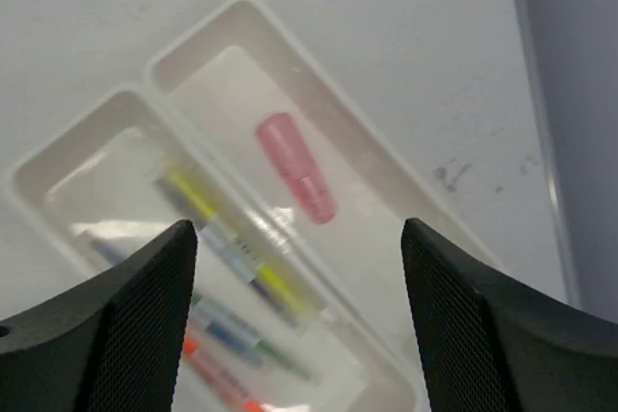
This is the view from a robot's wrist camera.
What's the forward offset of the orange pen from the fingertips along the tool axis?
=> 0.9 in
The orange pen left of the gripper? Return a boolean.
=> True
